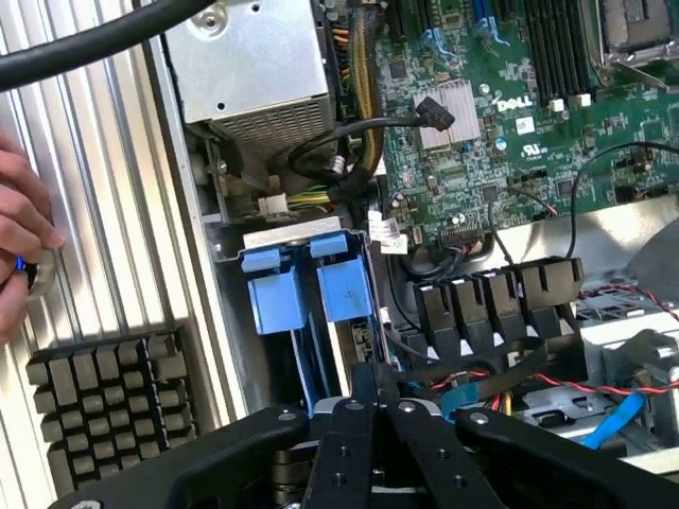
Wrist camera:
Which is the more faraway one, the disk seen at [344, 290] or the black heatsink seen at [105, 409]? The black heatsink is further.
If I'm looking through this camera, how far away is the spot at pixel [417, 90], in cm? 31.9 cm from the camera.
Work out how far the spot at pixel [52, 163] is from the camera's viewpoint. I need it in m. 0.345 m or so.
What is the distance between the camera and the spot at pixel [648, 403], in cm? Approximately 21.3 cm.
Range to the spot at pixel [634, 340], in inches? I'd estimate 8.5 in.
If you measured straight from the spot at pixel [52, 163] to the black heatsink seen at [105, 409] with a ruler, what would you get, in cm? They're about 20.7 cm apart.
